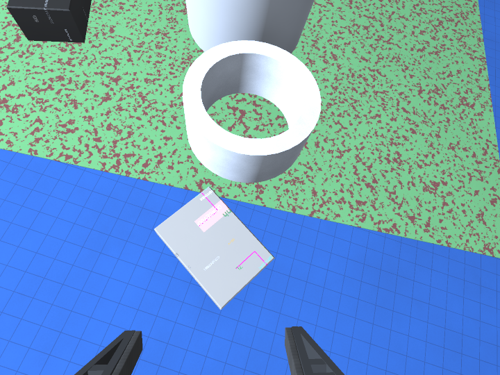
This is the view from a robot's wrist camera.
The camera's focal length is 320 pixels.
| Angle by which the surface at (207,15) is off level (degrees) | 88 |
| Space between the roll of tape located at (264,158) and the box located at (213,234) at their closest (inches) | 0.7 |
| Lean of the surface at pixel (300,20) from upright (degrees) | 4 |
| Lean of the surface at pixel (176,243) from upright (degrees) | 90 |
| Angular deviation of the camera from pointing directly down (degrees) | 23 |
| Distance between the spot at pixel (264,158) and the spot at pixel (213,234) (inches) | 2.5 |
